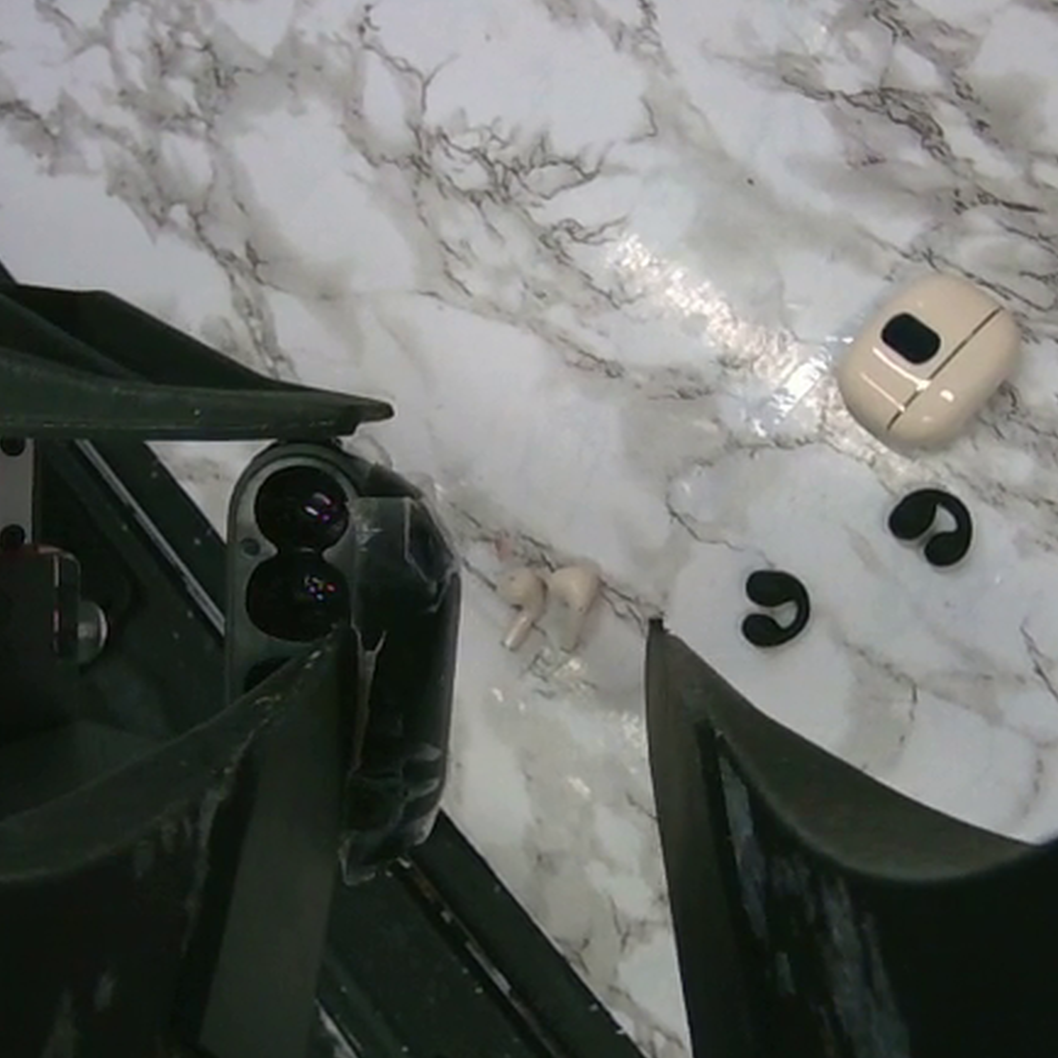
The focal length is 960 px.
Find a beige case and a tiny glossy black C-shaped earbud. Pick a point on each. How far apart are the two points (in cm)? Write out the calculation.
Beige case: pixel (930, 359), depth ≈ 30.1 cm
Tiny glossy black C-shaped earbud: pixel (912, 518), depth ≈ 31.2 cm
Difference across the image ≈ 5.0 cm
Depth difference = 31.2 - 30.1 = 1.1 cm
Total distance = √(difference across the image² + depth difference²) = √(5.0² + 1.1²) = 5.1 cm
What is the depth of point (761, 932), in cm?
6.8
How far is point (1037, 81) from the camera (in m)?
0.320
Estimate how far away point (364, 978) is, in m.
0.383
